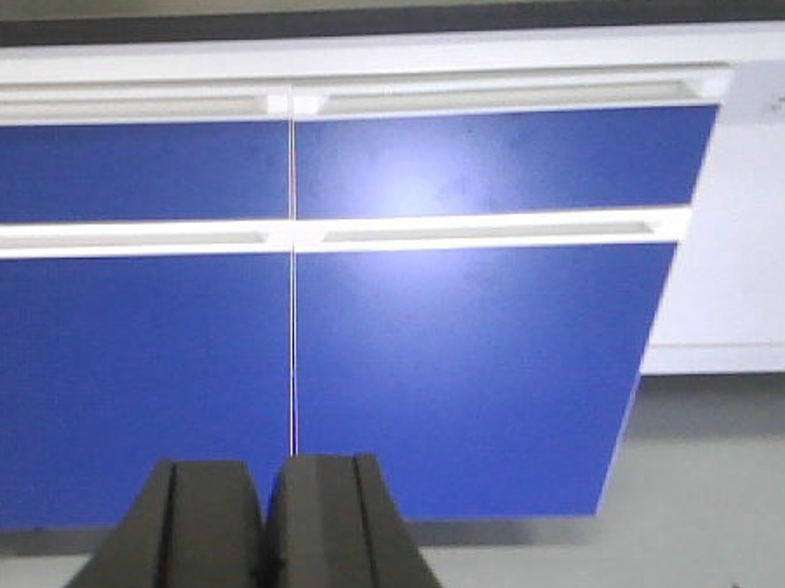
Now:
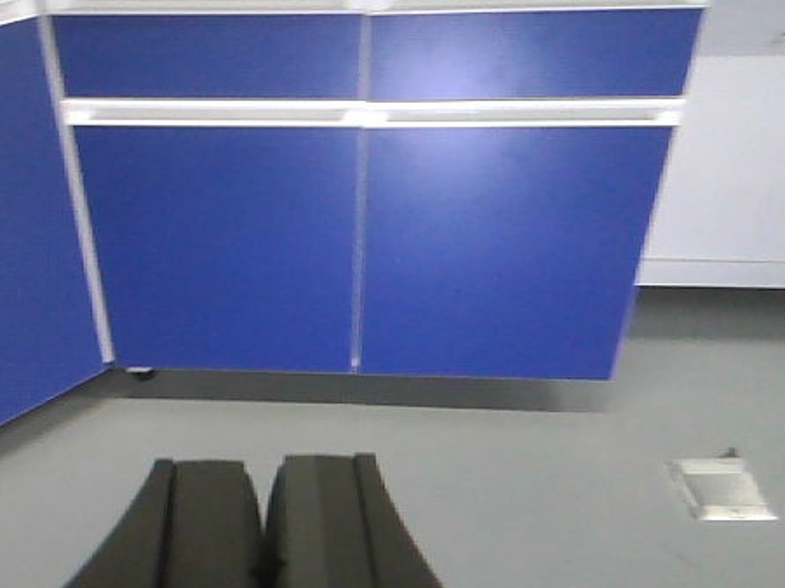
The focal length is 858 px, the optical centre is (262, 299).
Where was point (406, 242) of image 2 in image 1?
[353, 378]
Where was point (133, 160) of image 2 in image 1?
[0, 298]
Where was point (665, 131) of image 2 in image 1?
[669, 247]
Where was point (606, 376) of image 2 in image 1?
[592, 511]
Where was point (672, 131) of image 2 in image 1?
[677, 246]
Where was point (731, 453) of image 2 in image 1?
out of view
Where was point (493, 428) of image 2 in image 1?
[463, 577]
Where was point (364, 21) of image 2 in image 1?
[289, 128]
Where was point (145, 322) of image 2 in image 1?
[33, 478]
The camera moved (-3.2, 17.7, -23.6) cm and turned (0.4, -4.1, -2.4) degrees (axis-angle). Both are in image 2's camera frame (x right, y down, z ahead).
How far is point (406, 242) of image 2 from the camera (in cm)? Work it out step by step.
Same point in image 1: (353, 378)
Lens distortion: small
With the camera's turn undone = (353, 378) rotated by (-0.4, 4.1, 2.4) degrees = (412, 390)
Shift in y = 390 - 242 = 148 px
Pixels from centre = 390 - 299 = 91 px
Depth = (focal length * move down - pixels from centre * move ahead) / shift = (858 * 17.7 - 91 * (-23.6)) / 148 = (15186.6 - (-2147.6)) / 148 = 17334.2 / 148 = 117.1 cm
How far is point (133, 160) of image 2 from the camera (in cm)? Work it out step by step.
Same point in image 1: (0, 298)
Lens distortion: small
With the camera's turn undone = (0, 298) rotated by (-0.4, 4.1, 2.4) degrees = (66, 294)
Shift in y = 294 - 160 = 134 px
Pixels from centre = 294 - 299 = -5 px
Depth = (focal length * move down - pixels from centre * move ahead) / shift = (858 * 17.7 - (-5) * (-23.6)) / 134 = (15186.6 - 118) / 134 = 15068.6 / 134 = 112.5 cm
